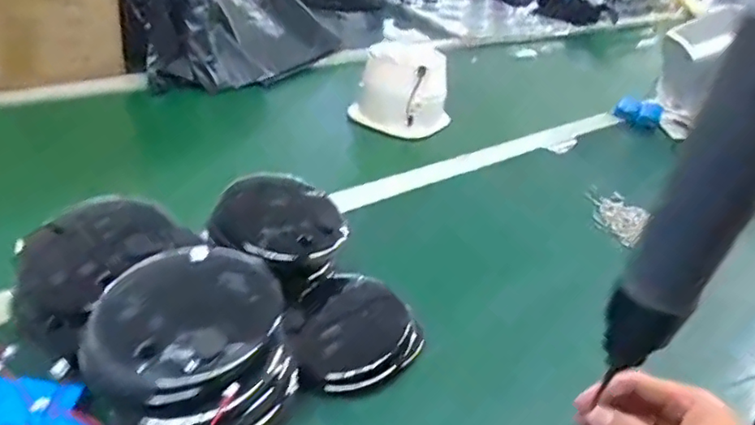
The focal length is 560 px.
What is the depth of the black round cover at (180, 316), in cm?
33.6
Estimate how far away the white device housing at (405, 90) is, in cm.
83.8
